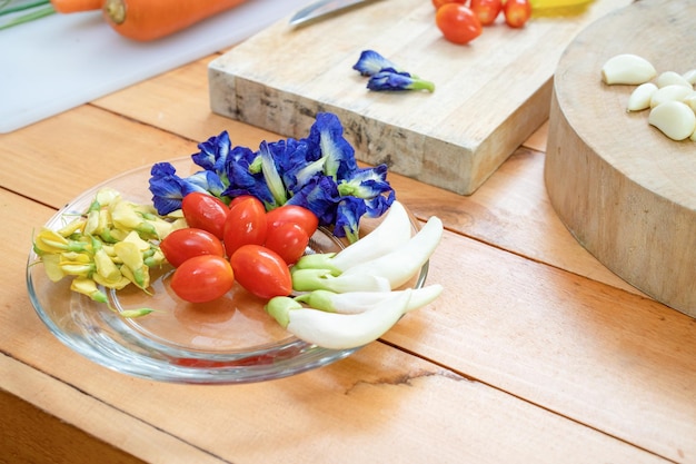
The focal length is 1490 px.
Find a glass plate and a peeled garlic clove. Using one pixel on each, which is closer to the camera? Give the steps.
Glass plate: pixel (177, 321), depth: about 83.9 cm
Peeled garlic clove: pixel (627, 70), depth: about 99.1 cm
Depths: 83.9 < 99.1
Closer: glass plate
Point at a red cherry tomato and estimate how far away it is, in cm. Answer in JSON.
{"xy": [202, 278], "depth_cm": 83.3}
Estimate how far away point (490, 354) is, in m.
0.857
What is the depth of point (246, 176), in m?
0.911
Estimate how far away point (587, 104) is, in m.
0.970
